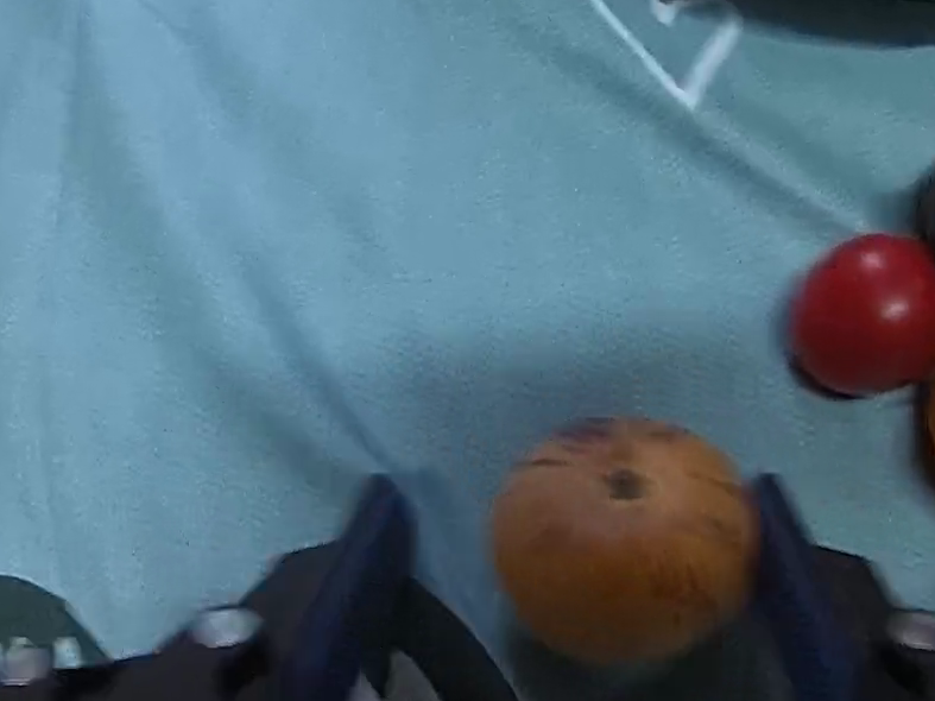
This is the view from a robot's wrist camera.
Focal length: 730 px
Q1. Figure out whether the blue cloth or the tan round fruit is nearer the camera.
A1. The tan round fruit.

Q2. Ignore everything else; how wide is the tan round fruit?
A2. 0.040 m.

